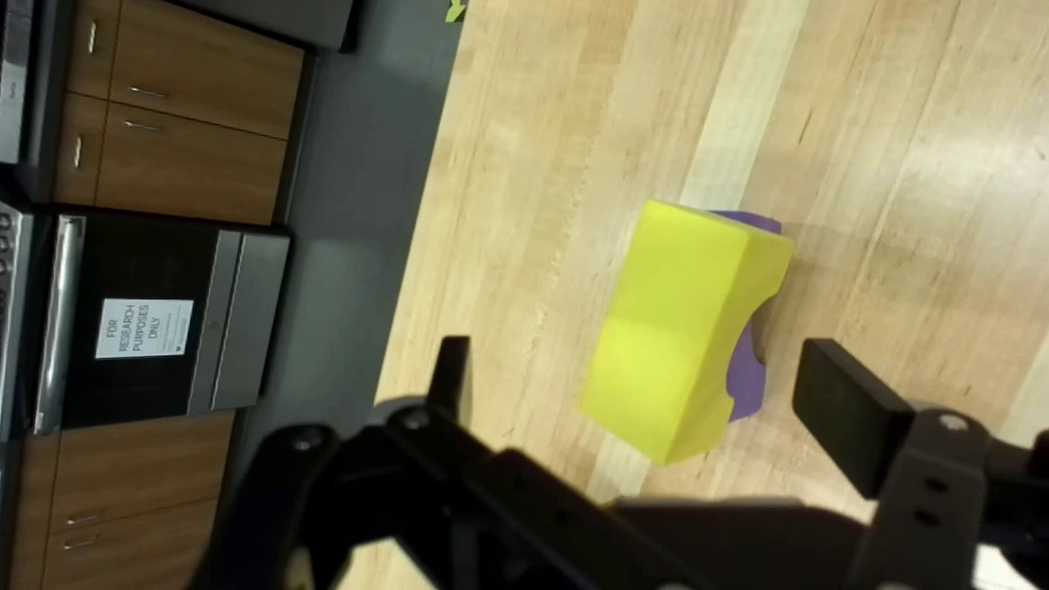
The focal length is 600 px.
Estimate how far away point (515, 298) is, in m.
0.34
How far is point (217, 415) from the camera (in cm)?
262.5
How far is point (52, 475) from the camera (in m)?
2.14
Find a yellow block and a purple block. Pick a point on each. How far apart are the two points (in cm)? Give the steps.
Yellow block: at (705, 265), depth ≈ 18.0 cm
Purple block: at (744, 386), depth ≈ 21.9 cm
Gap across the image ≈ 5.0 cm
Depth gap = 21.9 - 18.0 = 3.9 cm
Total distance = √(gap across the image² + depth gap²) = √(5.0² + 3.9²) = 6.3 cm
